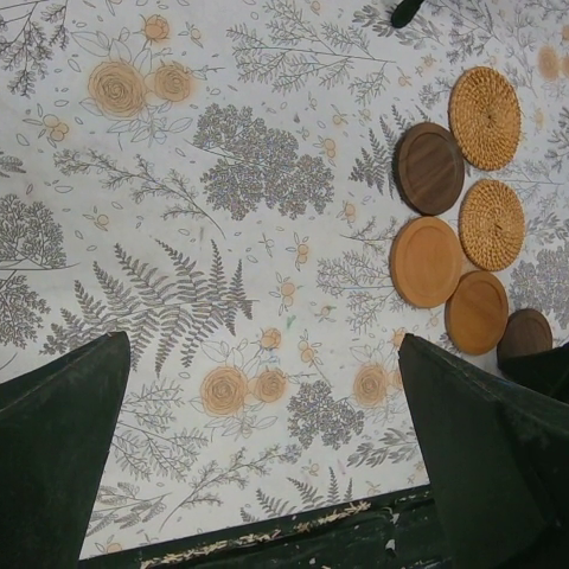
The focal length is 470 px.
- lateral correction for the orange-brown coaster at (477,307): 0.220 m right
- the wood coaster at (427,255) distance (gripper tips): 0.348 m
- approach-axis distance from the gripper tips to the orange-brown coaster at (477,307): 0.218 m
